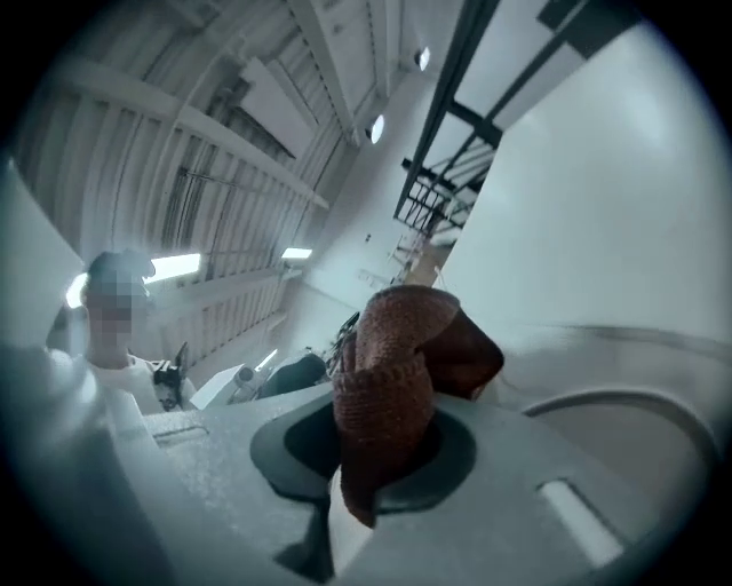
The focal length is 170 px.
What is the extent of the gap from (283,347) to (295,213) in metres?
4.26

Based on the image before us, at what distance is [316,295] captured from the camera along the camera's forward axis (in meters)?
5.03

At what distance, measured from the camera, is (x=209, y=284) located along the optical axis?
6.549 ft

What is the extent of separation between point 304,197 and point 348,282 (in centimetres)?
247.2

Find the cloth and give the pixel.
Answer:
(389,366)

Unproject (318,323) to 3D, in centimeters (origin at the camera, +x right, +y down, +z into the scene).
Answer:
(-152.2, 82.6, 519.2)

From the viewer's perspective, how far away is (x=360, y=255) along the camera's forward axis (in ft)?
15.50

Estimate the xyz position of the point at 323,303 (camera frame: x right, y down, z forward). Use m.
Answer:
(-1.337, 0.219, 5.068)

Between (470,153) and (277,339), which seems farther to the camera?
(277,339)

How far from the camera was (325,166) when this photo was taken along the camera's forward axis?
3.56m

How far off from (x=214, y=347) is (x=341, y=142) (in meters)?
5.53

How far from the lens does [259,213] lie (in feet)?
8.15

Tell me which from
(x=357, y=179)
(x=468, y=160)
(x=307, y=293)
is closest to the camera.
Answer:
(x=468, y=160)

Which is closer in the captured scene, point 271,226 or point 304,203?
point 271,226

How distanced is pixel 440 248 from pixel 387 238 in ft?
6.38

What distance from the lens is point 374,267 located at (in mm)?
4779

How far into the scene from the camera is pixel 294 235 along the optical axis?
400.9 cm

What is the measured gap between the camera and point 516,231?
0.18 meters
